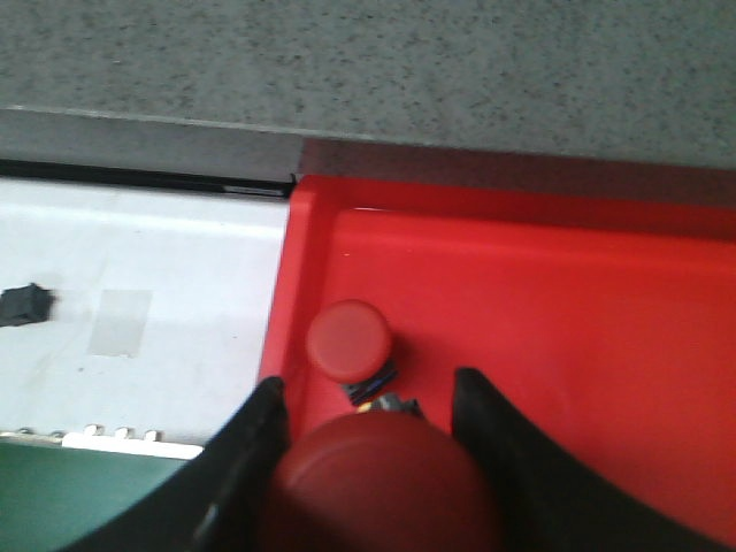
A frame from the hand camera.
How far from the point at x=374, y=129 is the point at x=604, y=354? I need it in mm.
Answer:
179 millimeters
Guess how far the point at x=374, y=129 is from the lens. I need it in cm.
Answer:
27.2 centimeters
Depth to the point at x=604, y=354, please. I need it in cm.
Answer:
31.7 centimeters
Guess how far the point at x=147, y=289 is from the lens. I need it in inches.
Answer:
13.6 inches
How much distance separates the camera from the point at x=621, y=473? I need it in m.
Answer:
0.294 meters
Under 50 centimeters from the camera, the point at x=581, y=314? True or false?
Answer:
true
